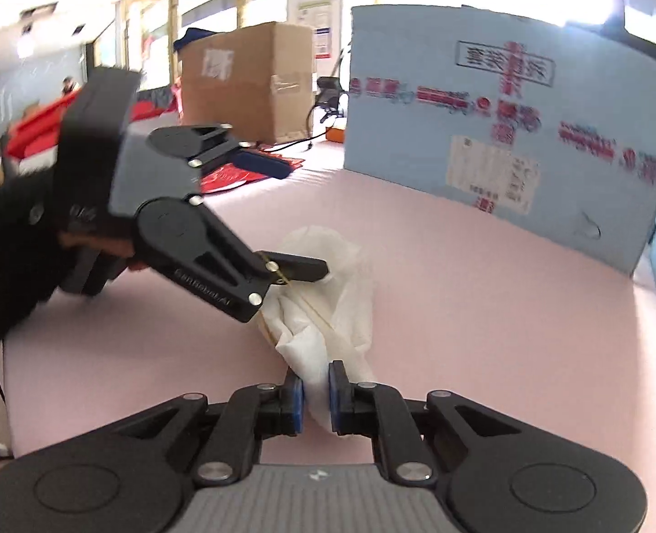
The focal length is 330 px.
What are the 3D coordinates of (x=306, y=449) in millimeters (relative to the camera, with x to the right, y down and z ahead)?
(-10, 89, 149)

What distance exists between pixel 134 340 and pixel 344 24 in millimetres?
2113

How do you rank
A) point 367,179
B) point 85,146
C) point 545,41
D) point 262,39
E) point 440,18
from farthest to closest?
1. point 262,39
2. point 367,179
3. point 440,18
4. point 545,41
5. point 85,146

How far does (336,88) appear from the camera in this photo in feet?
3.36

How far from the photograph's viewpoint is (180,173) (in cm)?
19.9

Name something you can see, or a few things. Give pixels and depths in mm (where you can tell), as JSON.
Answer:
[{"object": "white shopping bag", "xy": [333, 286]}, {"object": "black sleeve", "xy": [1, 250]}, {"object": "pink tabletop", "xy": [474, 332], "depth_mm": 228}]

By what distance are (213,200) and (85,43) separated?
649.9cm

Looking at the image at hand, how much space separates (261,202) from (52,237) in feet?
0.90

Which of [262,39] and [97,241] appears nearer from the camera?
[97,241]

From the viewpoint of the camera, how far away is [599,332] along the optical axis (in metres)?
0.23

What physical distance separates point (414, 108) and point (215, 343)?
405 millimetres

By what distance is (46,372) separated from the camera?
0.555 feet

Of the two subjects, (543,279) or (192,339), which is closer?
(192,339)

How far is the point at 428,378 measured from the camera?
0.19 metres

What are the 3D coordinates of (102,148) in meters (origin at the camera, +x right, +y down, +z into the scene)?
(-0.098, -0.054, 0.119)

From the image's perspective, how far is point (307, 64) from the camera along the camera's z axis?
2.200 ft

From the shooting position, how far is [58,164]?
11.5 cm

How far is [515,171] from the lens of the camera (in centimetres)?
37.9
